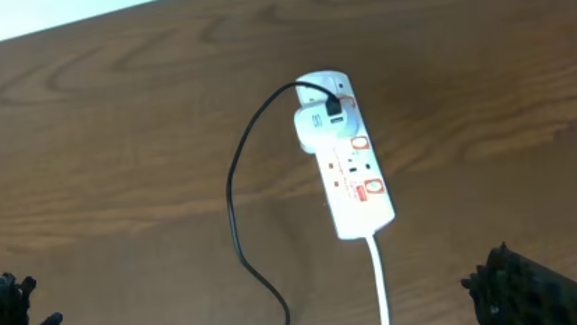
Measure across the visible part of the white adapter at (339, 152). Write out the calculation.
Physical size ≈ 20.9 cm
Edge pixels: (311, 74), (370, 235)
Size in the image = √((370 - 311)² + (235 - 74)²) = 171 px
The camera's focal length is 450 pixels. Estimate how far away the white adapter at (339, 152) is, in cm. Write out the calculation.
Depth = focal length × physical size / size in the image = 450 × 20.9 / 171 = 55.0 cm
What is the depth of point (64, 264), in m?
0.555
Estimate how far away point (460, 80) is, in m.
0.572
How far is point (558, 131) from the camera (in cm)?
52.2
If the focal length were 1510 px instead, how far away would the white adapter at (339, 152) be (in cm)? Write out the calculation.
Depth = focal length × physical size / size in the image = 1510 × 20.9 / 171 = 184.6 cm
